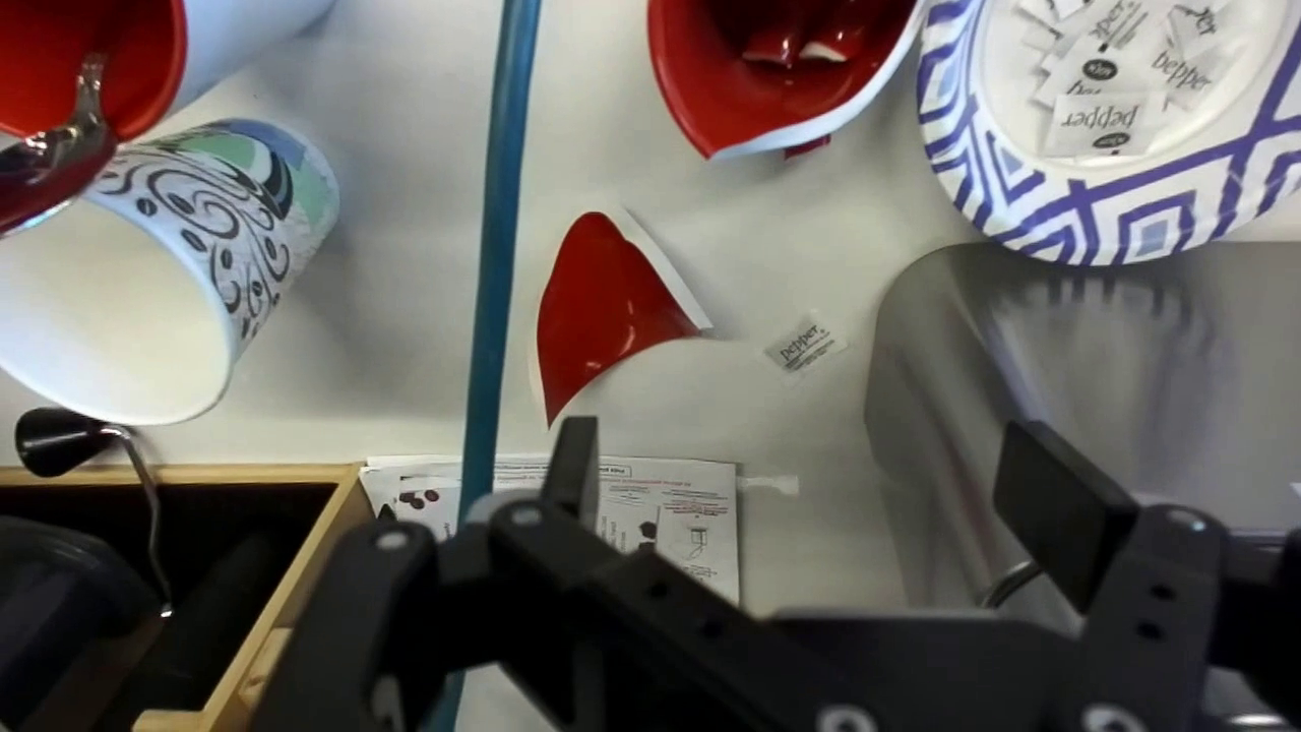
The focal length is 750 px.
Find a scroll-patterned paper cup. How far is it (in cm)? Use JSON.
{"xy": [146, 281], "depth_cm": 27.4}
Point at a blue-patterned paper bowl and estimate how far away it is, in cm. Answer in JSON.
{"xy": [1122, 209], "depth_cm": 28.3}
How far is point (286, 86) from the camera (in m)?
0.30
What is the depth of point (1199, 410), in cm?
25.0
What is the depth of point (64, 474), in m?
0.42
